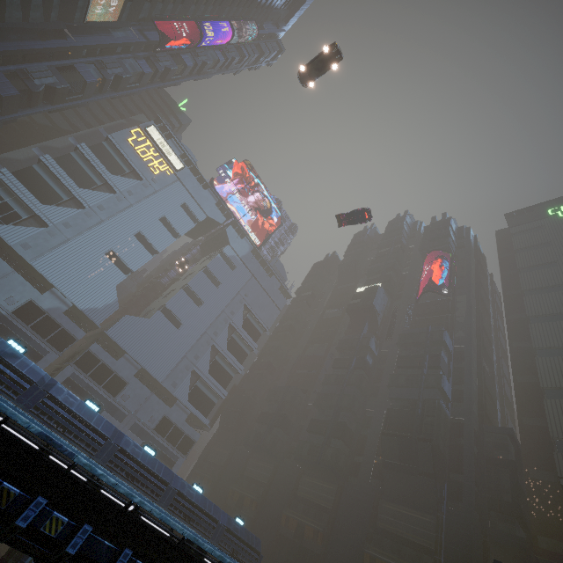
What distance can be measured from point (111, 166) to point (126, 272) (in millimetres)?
19267

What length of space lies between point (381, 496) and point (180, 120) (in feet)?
309

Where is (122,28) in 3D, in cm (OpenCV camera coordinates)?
(-2693, -4290, 4775)

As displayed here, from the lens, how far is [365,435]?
40812 mm

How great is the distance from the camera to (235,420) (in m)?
55.8

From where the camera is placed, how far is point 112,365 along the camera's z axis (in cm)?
4266

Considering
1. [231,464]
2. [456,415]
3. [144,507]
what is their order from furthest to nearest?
1. [231,464]
2. [456,415]
3. [144,507]

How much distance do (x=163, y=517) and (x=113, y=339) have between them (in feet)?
138

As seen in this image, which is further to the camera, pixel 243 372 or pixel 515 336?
pixel 243 372

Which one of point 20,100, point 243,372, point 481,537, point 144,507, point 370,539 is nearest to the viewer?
point 144,507

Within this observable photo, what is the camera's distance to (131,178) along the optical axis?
51688 mm

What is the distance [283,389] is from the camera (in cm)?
5391

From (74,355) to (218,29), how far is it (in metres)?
75.8

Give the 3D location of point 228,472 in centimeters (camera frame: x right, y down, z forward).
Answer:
(-943, 3390, 4988)

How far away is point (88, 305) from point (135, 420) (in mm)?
18898

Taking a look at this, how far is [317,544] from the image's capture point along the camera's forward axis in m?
32.8

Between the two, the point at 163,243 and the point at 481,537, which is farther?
the point at 163,243

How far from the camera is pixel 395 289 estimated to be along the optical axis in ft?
207

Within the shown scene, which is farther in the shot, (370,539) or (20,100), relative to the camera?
(20,100)

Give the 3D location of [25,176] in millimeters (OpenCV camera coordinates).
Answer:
(-36965, -15206, 40719)

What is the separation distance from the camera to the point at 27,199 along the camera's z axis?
39781 millimetres

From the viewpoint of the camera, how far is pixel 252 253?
68188mm

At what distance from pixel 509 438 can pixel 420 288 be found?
28.8m
